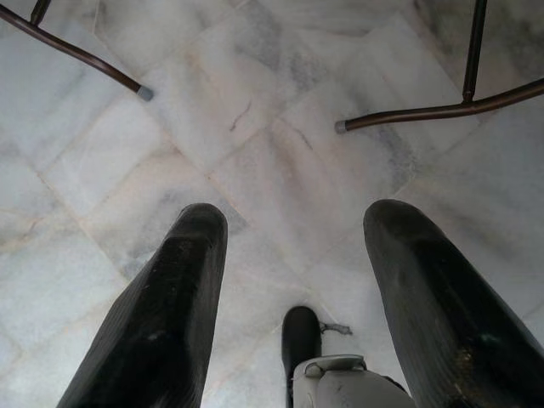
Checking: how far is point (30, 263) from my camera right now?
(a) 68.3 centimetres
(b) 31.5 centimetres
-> (a)
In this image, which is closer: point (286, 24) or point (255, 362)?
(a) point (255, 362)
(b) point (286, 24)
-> (a)
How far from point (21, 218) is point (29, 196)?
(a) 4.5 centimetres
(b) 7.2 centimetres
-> (a)
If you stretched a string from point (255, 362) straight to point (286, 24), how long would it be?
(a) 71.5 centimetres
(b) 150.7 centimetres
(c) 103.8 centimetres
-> (a)
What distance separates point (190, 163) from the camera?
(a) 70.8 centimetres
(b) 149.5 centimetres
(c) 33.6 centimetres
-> (a)
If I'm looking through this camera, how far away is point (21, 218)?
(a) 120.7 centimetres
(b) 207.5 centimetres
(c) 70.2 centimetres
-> (c)
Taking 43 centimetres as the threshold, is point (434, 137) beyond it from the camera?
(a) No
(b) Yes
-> (b)
